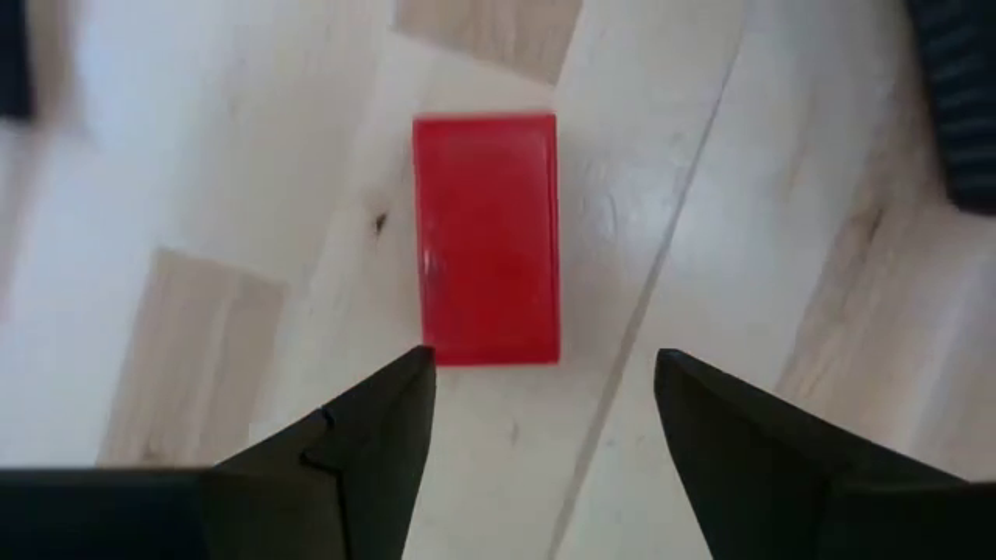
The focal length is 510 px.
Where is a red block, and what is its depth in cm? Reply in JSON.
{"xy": [486, 237], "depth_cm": 12.3}
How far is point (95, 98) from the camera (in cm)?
13.4
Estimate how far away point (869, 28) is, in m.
0.135
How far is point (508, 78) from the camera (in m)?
0.135
